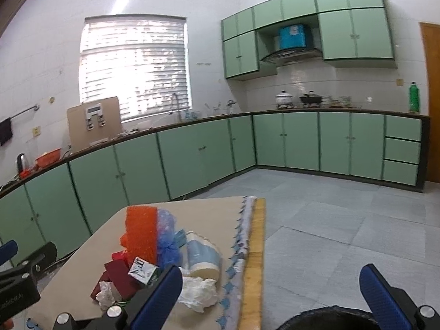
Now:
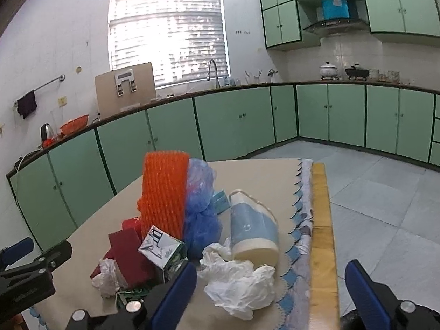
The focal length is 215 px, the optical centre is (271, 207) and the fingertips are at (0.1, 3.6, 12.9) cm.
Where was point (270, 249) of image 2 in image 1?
[212, 269]
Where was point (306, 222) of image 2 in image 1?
[242, 249]
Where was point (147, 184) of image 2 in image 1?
[130, 229]
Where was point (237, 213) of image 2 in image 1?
[190, 247]
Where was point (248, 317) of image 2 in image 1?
[200, 310]
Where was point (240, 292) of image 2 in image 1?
[194, 294]
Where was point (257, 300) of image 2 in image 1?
[205, 299]
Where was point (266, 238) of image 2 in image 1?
[210, 262]
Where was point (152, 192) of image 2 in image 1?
[134, 234]
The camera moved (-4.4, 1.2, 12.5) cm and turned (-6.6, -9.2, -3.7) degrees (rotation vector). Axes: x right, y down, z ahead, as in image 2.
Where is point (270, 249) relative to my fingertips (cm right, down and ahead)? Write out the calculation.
Same point in image 1: (212, 269)
Lens distortion: too large to triangulate
Estimated depth ≈ 21.1 cm
Right of the camera = (x - centre x) · depth / focal length = (270 - 271) · 21.1 / 215 = -0.1 cm
Down from the camera = (y - centre y) · depth / focal length = (249 - 207) · 21.1 / 215 = 4.1 cm
From the fingertips = (right, down, depth) - fingertips = (-0.1, 4.1, 21.1) - (0.1, 3.6, 12.9) = (-0.2, 0.5, 8.2) cm
Between the fingers? no
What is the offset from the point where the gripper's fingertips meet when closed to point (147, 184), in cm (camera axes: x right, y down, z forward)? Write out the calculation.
Same point in image 1: (130, 229)
Lens distortion: too large to triangulate
Estimated depth ≈ 23.1 cm
Right of the camera ≈ -15.2 cm
Down from the camera ≈ -2.7 cm
From the fingertips = (right, down, depth) - fingertips = (-15.2, -2.7, 23.1) - (0.1, 3.6, 12.9) = (-15.3, -6.3, 10.2) cm
Between the fingers? no
